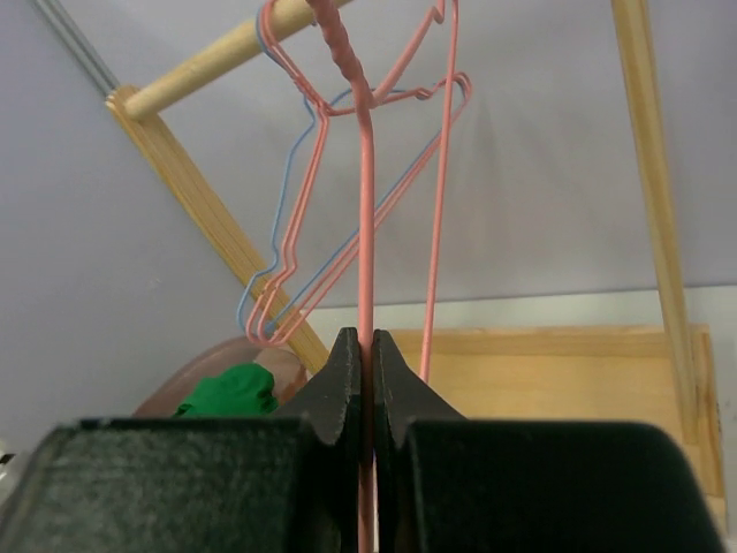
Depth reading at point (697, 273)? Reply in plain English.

Looks like 64.7 centimeters.

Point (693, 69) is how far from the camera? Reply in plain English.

Somewhere near 48.7 centimeters.

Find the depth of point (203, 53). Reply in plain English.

Close to 44.5 centimeters.

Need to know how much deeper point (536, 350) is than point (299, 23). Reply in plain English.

By about 29.5 centimeters.

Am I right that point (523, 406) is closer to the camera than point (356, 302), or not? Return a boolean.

True

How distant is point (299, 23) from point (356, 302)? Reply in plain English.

Somewhere around 69.5 centimeters.

